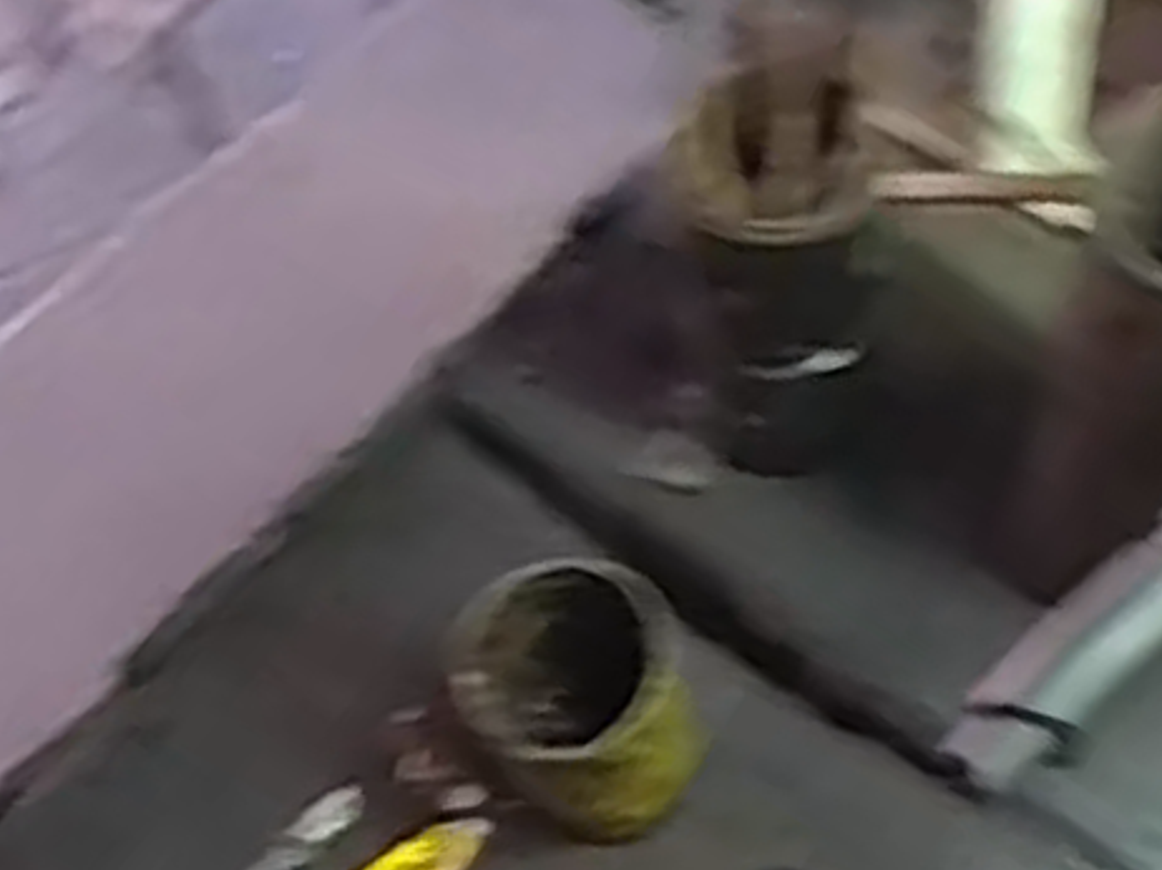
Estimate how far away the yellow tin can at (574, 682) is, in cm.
72.3
